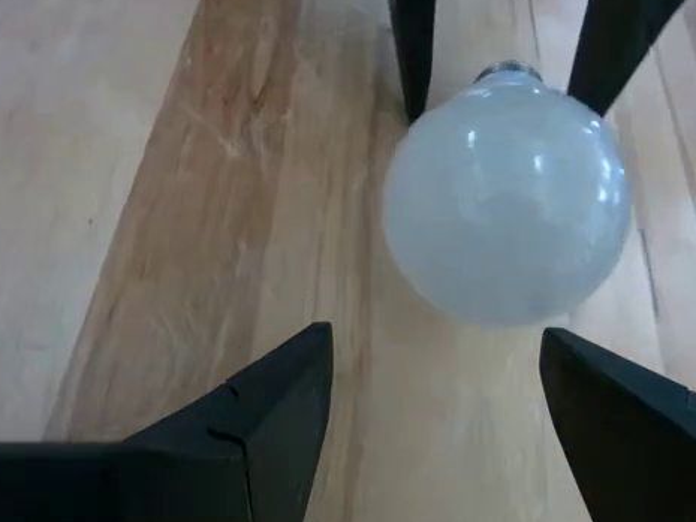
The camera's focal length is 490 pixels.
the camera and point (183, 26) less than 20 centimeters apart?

yes

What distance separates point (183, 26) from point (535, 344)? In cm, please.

14.4

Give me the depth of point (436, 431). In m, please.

0.124

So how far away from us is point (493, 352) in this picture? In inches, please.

5.6

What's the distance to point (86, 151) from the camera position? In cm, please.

11.8

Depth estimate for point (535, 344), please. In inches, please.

5.9

